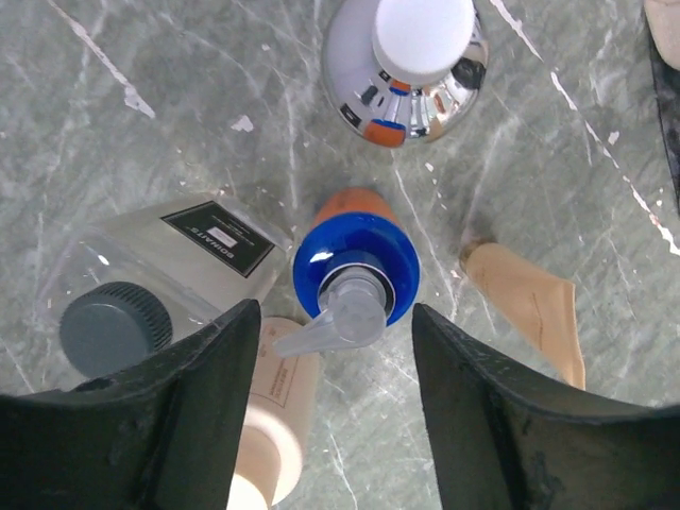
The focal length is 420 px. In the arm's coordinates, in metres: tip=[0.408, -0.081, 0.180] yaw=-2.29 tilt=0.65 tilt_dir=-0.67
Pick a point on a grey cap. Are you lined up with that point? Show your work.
Grey cap: at (114, 328)
Where the gripper would land, going straight down: (342, 310)
Offset right in the image: about -0.076 m
Offset up in the image: about -0.003 m
Image right, in the arm's axes = (cos(yaw), sin(yaw)) = (cos(-2.29), sin(-2.29)) = (-0.659, -0.752)
Image up, in the arm's axes = (-sin(yaw), cos(yaw)) = (0.752, -0.659)
Move = offset right * image right + offset up * image up = -0.076 * (-0.659, -0.752) + (-0.003) * (0.752, -0.659) = (0.048, 0.059) m
New position = tip + move = (0.408, -0.081) + (0.048, 0.059) = (0.456, -0.022) m
Length of the move = sqrt(0.048^2 + 0.059^2) = 0.076 m
Lined up (within 0.02 m)? 0.076 >= 0.02, so no
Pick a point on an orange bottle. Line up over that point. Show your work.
Orange bottle: at (356, 267)
Where the gripper would land, going straight down: (342, 310)
Offset right in the image: about 0.004 m
Offset up in the image: about 0.013 m
Image right, in the arm's axes = (cos(yaw), sin(yaw)) = (cos(-2.29), sin(-2.29)) = (-0.659, -0.752)
Image up, in the arm's axes = (-sin(yaw), cos(yaw)) = (0.752, -0.659)
Move = offset right * image right + offset up * image up = 0.004 * (-0.659, -0.752) + 0.013 * (0.752, -0.659) = (0.007, -0.012) m
New position = tip + move = (0.408, -0.081) + (0.007, -0.012) = (0.415, -0.093) m
Length of the move = sqrt(0.007^2 + (-0.012)^2) = 0.014 m
Lined up before the move (within 0.02 m)? 0.014 < 0.02, so yes
